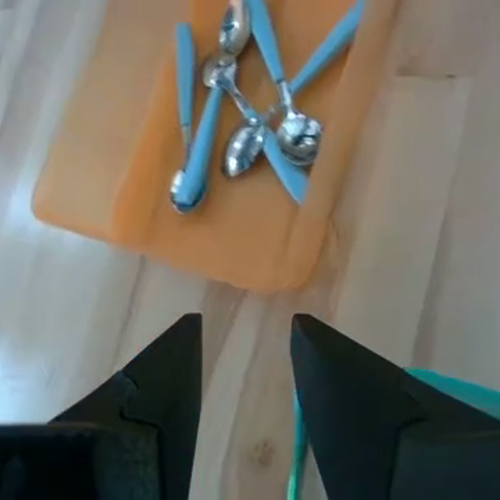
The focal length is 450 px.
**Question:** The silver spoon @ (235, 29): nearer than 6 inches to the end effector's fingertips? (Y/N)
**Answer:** N

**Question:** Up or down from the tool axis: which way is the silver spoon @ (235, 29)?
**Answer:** up

